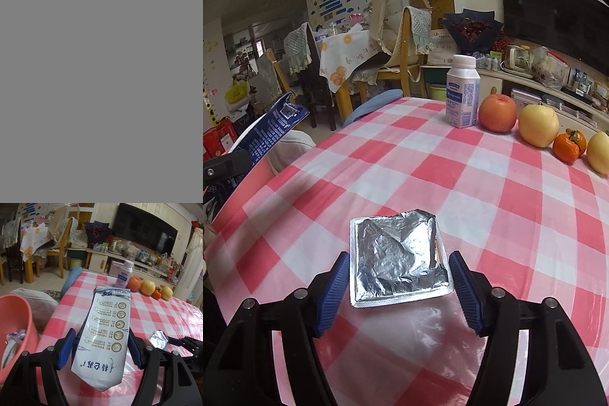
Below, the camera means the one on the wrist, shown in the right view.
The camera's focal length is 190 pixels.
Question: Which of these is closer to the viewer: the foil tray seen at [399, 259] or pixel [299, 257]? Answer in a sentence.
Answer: Of the two, the foil tray seen at [399, 259] and pixel [299, 257], the one nearest the camera is the foil tray seen at [399, 259].

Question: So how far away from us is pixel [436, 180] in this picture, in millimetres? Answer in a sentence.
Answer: From where the picture was taken, pixel [436, 180] is about 228 millimetres away.

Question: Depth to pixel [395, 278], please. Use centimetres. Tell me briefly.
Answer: Along the camera's viewing axis, pixel [395, 278] is 10.6 centimetres out.

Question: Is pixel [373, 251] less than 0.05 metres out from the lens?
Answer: No.

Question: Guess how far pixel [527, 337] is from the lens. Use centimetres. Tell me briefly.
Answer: Pixel [527, 337] has a depth from the camera of 10.0 centimetres.

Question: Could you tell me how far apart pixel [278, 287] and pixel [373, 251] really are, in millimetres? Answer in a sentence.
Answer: Measured in 3D, the distance from pixel [278, 287] to pixel [373, 251] is 117 millimetres.

